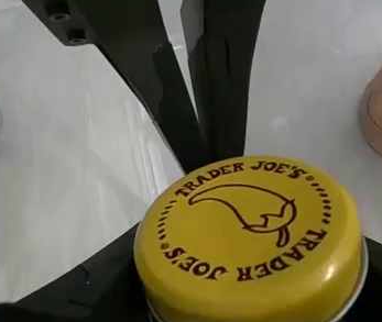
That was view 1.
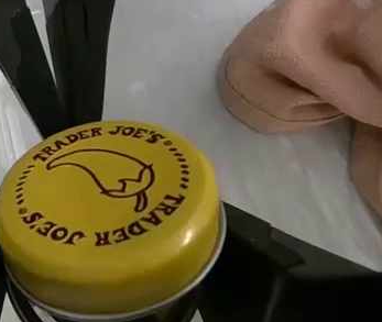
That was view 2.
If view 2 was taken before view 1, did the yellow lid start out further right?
No.
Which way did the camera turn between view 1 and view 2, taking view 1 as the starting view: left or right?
Right.
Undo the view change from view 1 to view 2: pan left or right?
Left.
